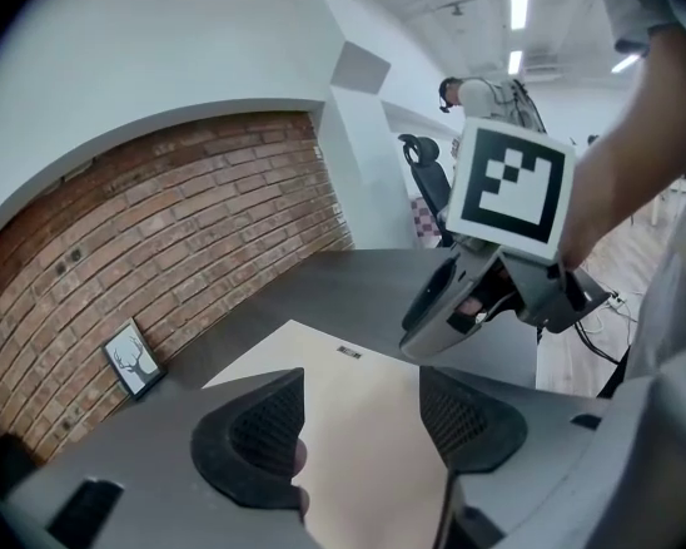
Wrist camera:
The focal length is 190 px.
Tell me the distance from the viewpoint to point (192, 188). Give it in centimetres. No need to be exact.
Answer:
Roughly 51 centimetres
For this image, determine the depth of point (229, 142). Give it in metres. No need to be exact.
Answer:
Roughly 0.57 metres
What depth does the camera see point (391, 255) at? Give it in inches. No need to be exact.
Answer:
Roughly 22 inches
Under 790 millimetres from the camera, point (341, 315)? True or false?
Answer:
True
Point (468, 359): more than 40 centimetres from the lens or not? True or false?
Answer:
False
